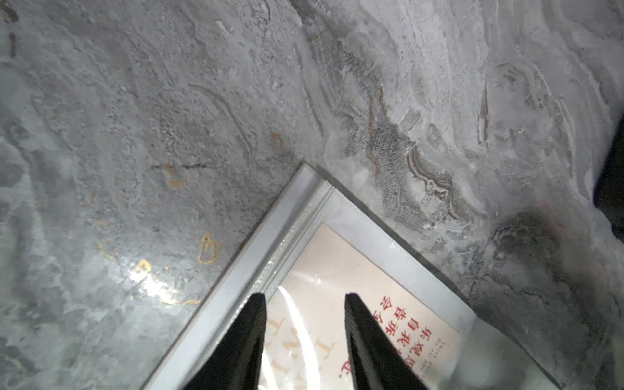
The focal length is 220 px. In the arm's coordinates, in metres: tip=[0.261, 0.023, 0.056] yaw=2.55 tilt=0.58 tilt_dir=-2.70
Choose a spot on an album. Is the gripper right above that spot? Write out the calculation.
Album: at (354, 215)
Going straight down, the gripper lands at: (287, 275)
Error right in the picture ≈ 0.045 m
Error up in the picture ≈ 0.033 m
Picture right, in the arm's axes = (cos(yaw), sin(yaw)) = (cos(2.55), sin(2.55)) = (-0.830, 0.558)
Picture up, in the arm's axes = (-sin(yaw), cos(yaw)) = (-0.558, -0.830)
Move = error right × picture right + error up × picture up = 0.045 × (-0.830, 0.558) + 0.033 × (-0.558, -0.830) = (-0.056, -0.002) m
Target = tip + move = (0.261, 0.023) + (-0.056, -0.002) = (0.205, 0.021) m
Length of the move = √((-0.056)² + (-0.002)²) = 0.056 m
Lined up (within 0.02 m)? 0.056 ≥ 0.02, so no
